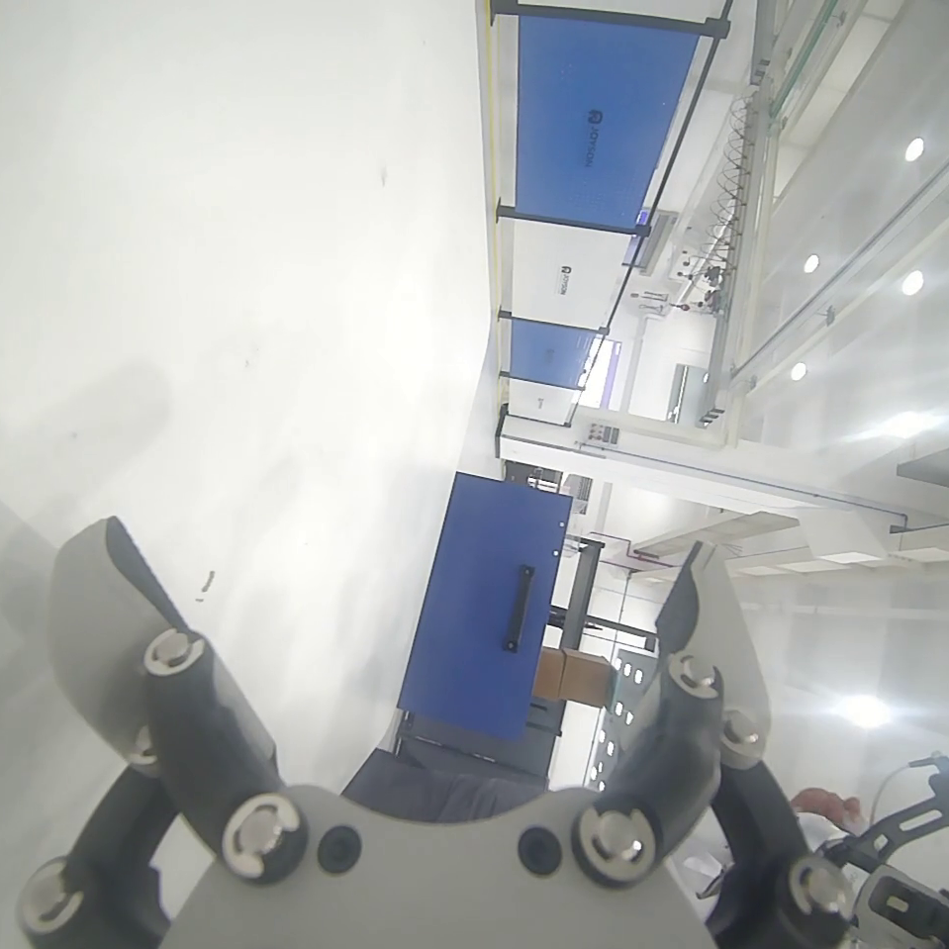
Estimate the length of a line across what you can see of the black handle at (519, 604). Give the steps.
True size ≈ 14.0 cm
Edges: (510, 652), (528, 565)
Apparent size = √((528 - 510)² + (652 - 565)²) = 89 px
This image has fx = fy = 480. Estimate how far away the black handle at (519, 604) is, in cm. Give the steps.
Distance from the camera = focal length · true size / apparent size = 480 · 14.0 / 89 = 75.5 cm
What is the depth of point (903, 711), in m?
4.623
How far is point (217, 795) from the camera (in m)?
0.065
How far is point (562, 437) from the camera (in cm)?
646.6
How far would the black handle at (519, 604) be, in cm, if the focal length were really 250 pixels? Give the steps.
Distance from the camera = focal length · true size / apparent size = 250 · 14.0 / 89 = 39.3 cm
